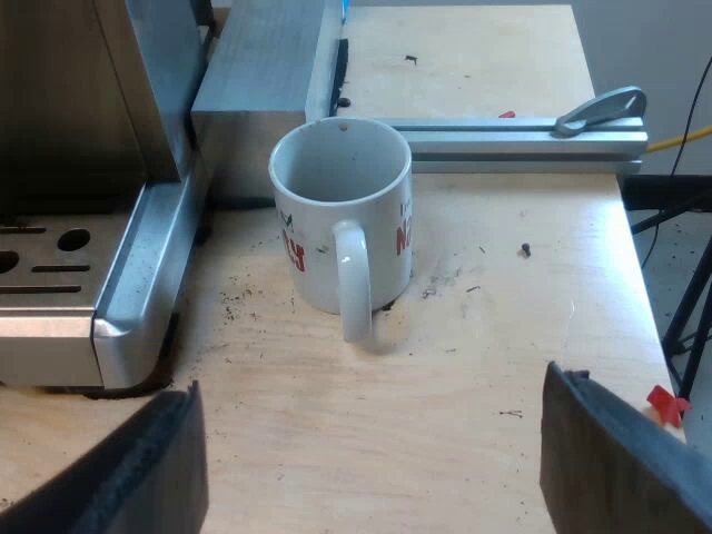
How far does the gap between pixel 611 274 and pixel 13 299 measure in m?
0.364

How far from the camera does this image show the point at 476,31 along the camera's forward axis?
0.676 metres

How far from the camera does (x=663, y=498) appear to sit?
0.079 m

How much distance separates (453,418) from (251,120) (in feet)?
0.772

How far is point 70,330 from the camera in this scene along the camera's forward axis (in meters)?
0.370

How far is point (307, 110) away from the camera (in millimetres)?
461

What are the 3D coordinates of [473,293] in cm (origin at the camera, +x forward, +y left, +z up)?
(44.5, -7.0, -0.9)

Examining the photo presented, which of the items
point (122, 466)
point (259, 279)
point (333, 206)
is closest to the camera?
point (122, 466)

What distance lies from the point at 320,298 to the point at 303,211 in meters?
0.075

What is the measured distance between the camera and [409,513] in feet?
1.133

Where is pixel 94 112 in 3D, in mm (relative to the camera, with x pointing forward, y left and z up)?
(413, 164, 100)

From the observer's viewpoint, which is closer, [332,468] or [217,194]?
[332,468]

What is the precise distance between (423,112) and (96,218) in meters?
0.290

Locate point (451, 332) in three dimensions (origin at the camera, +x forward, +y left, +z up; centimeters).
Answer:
(42.4, -5.3, -3.3)

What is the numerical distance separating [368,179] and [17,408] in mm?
254

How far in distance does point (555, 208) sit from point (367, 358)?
0.619ft

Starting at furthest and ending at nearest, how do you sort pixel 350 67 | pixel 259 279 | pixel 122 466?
pixel 350 67, pixel 259 279, pixel 122 466

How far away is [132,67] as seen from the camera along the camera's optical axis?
0.394 meters

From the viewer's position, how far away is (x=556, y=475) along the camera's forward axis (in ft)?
0.365

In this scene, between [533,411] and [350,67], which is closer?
[533,411]

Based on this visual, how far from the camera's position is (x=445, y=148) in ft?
1.690

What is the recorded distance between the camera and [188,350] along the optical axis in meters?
0.426
